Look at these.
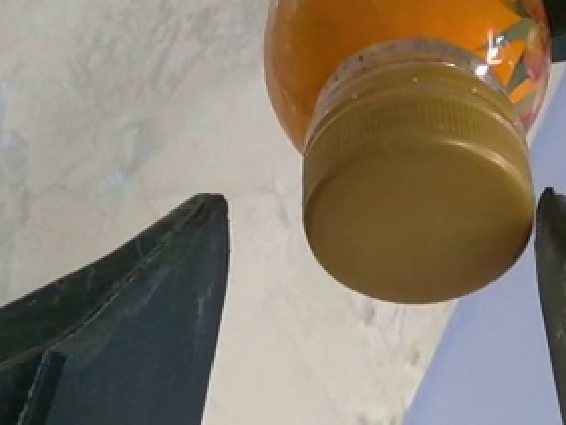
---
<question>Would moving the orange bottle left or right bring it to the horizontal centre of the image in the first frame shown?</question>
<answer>Left</answer>
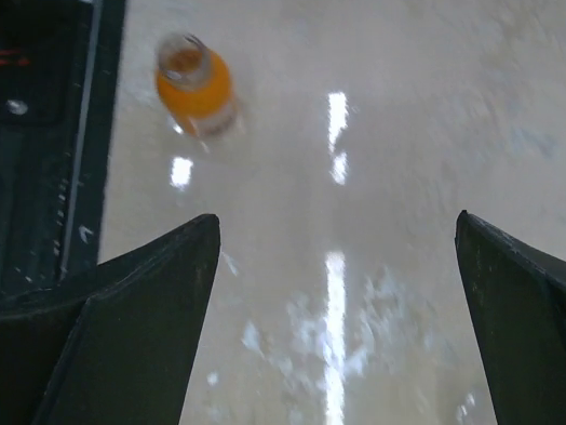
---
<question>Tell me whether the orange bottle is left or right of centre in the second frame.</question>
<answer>Left</answer>
